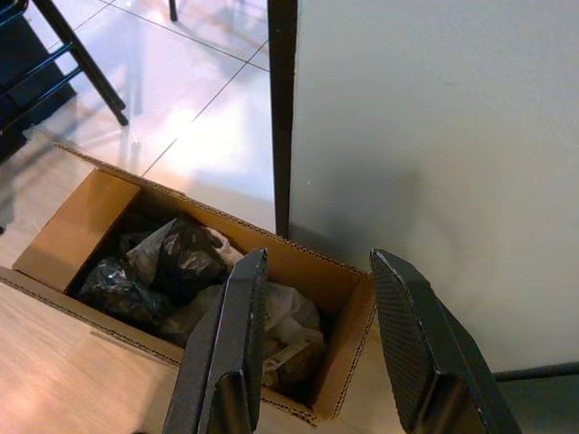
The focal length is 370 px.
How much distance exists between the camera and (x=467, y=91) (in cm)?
23.1

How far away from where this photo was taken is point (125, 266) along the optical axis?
48.2 cm

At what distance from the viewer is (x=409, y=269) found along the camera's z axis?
0.309 feet

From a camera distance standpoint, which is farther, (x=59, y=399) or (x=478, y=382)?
(x=59, y=399)

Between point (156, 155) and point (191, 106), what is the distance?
170 mm

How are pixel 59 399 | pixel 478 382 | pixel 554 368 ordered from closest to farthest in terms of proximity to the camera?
pixel 478 382, pixel 554 368, pixel 59 399

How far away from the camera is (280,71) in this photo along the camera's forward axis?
11.89 inches

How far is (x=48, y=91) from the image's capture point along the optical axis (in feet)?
2.721

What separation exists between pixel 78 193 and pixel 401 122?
451mm

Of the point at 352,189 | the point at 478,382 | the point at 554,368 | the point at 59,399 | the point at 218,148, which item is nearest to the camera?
the point at 478,382

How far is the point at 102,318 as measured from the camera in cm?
41.8

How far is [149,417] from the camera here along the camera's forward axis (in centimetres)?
68.5

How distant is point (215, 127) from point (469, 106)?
79.0 cm

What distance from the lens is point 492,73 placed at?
21.3 centimetres

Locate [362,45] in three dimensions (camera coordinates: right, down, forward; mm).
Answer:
(48, -111, 242)

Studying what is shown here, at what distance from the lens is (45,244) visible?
489 millimetres

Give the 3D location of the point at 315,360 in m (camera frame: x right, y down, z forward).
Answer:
(0.043, 0.239, 0.612)

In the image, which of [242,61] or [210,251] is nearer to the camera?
[210,251]

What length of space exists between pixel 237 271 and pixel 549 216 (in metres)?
0.279

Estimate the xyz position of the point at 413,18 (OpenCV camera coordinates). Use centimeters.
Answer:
(7.1, -11.2, 21.0)

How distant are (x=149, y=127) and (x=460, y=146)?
85.7cm

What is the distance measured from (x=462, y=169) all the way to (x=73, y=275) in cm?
45.9

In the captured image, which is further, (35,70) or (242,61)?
(242,61)
